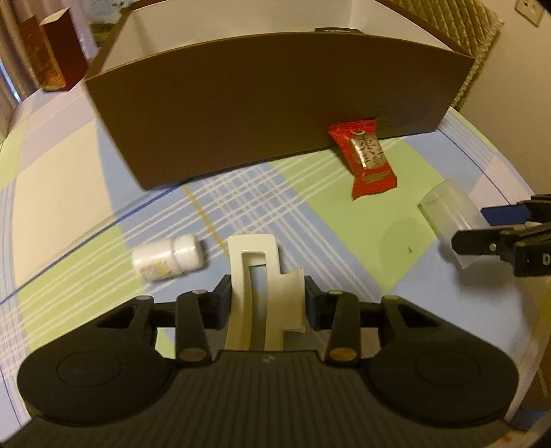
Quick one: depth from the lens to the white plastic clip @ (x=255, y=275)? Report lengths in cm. 16.4 cm.
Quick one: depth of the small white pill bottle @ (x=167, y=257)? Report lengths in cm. 15.8 cm.
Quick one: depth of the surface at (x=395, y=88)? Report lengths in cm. 18.2 cm.
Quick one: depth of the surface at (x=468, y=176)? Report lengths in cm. 22.9 cm.
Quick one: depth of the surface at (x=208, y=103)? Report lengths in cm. 15.3 cm.
